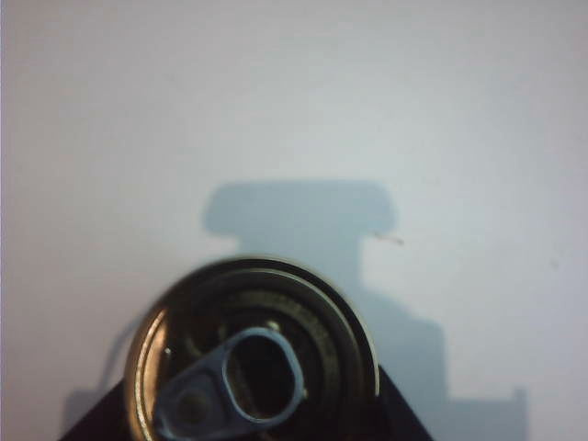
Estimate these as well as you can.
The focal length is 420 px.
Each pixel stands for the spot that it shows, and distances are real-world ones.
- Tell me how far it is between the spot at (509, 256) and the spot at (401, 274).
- Roughly 4.5 centimetres.
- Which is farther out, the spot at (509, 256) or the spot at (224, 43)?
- The spot at (224, 43).
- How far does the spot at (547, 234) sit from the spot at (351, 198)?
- Roughly 8.1 centimetres.
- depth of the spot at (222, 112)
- Roughly 19.3 centimetres.
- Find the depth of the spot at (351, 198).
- Roughly 18.0 centimetres.
